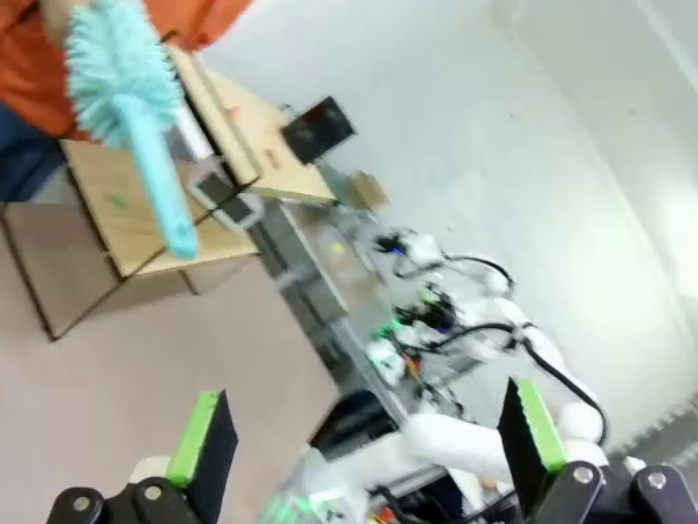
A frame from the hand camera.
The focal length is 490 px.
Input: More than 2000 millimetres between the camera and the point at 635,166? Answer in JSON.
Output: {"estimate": true}
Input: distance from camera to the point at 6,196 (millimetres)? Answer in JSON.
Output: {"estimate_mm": 821}
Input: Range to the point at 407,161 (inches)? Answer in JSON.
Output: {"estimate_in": 156.5}
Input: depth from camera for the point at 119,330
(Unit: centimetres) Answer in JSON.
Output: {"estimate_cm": 66.8}
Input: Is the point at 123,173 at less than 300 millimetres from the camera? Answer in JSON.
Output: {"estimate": false}
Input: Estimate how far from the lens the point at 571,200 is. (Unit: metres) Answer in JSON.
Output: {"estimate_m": 3.670}
